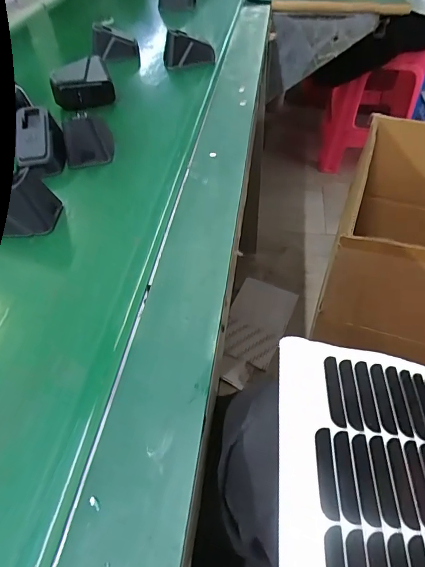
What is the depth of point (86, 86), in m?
0.440
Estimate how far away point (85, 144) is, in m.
0.356
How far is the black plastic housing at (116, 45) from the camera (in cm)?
57.8
